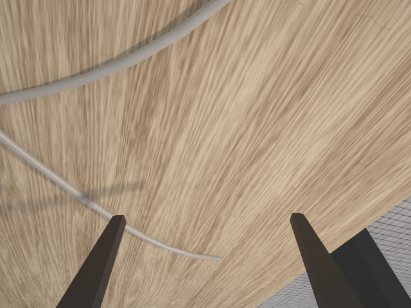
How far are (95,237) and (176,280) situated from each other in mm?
113

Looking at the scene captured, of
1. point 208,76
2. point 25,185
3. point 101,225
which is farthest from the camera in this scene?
point 101,225

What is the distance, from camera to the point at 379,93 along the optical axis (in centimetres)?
11.9

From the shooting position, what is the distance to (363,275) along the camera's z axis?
1.242 metres

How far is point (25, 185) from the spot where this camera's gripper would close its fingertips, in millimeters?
134

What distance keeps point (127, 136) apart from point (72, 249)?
0.498 feet

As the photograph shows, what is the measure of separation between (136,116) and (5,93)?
0.213ft

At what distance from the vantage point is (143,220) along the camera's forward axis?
0.614 feet

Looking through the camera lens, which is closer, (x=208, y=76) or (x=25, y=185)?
(x=208, y=76)

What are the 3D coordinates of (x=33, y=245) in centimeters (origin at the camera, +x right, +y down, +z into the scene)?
(-15.8, 8.4, 21.0)

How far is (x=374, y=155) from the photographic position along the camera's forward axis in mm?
146

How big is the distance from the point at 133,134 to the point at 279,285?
26.2 cm

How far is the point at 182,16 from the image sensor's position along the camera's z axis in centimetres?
9.6

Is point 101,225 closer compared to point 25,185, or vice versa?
point 25,185

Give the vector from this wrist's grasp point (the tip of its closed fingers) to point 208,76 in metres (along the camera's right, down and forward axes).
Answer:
(0.000, -0.070, -0.003)

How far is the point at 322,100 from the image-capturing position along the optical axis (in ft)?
0.397

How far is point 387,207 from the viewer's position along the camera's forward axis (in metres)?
0.181

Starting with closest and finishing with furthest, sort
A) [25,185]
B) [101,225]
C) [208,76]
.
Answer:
[208,76] < [25,185] < [101,225]

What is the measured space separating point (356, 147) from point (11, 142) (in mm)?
206

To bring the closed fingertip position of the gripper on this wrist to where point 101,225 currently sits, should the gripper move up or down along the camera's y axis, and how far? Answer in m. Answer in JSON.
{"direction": "down", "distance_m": 0.028}

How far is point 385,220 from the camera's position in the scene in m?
1.427

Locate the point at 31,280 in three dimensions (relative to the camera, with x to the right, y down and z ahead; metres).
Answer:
(-0.196, 0.142, 0.257)

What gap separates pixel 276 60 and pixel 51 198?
17.7 centimetres

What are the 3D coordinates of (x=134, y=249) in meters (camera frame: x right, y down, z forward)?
(-0.067, 0.091, 0.217)

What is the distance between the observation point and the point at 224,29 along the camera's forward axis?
0.324ft
